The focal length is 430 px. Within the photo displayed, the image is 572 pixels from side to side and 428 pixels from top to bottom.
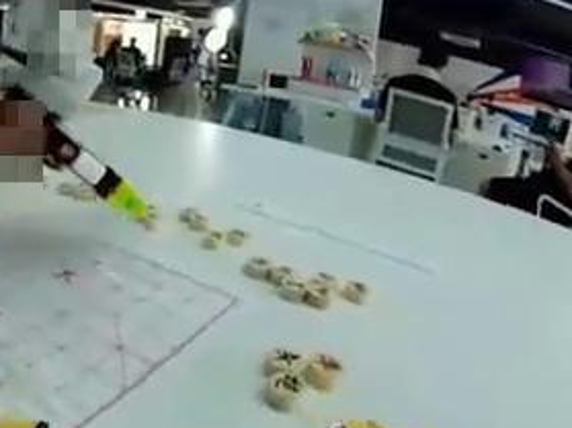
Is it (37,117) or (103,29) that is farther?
(103,29)

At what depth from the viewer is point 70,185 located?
0.56 m

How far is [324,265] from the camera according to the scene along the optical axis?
1.583 ft

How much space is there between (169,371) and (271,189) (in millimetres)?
480

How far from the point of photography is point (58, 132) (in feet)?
1.14

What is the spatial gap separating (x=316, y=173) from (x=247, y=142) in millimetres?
279

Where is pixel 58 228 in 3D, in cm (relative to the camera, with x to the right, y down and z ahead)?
(-25.2, 1.5, 43.5)

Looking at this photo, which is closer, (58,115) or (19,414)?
(19,414)

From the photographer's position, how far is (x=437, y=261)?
0.56 metres

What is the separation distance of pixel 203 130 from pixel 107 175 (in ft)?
2.64

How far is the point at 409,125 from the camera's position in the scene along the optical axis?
2.70m

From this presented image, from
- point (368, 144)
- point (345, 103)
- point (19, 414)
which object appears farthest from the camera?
point (345, 103)

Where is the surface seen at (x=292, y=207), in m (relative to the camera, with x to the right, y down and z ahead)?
(0.010, -0.009, 0.652)

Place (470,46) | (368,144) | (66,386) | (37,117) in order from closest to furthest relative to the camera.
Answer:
(66,386) < (37,117) < (368,144) < (470,46)

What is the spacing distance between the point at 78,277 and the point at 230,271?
0.15 metres

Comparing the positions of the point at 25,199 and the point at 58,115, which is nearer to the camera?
the point at 58,115

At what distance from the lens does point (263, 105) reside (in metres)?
4.41

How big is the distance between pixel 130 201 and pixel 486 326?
392 mm

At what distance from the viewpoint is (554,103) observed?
2604 mm

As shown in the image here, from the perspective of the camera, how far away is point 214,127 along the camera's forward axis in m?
1.21

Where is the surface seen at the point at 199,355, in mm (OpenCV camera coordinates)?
(-59, 102, 295)

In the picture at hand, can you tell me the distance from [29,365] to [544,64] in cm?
333.6

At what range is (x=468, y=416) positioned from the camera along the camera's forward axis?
27.9 centimetres
